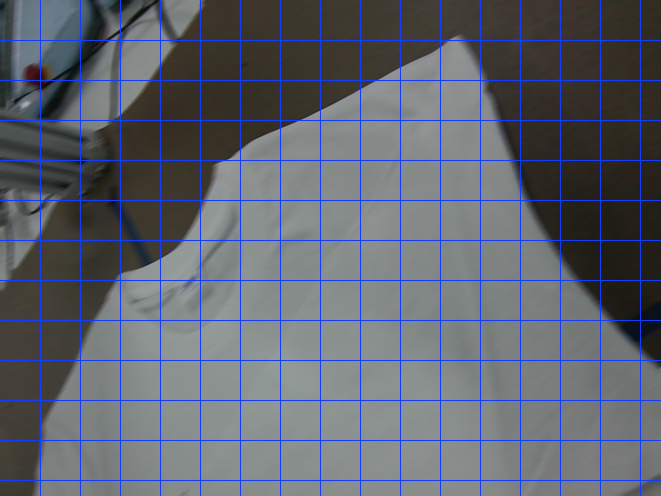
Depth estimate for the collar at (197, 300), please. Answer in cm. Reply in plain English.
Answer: Looks like 40.1 centimetres.
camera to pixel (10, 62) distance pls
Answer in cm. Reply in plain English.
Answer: Its depth is about 71.0 centimetres.
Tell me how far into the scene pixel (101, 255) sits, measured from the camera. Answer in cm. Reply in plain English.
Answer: Somewhere near 46.7 centimetres.
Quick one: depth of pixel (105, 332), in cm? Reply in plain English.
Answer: Roughly 45.7 centimetres from the viewpoint.
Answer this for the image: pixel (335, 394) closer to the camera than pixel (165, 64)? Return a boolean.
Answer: true
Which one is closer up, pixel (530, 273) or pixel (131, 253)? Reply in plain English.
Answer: Pixel (530, 273) sits closer.
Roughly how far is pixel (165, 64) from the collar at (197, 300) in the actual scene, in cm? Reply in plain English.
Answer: Best guess: 21.8 centimetres.
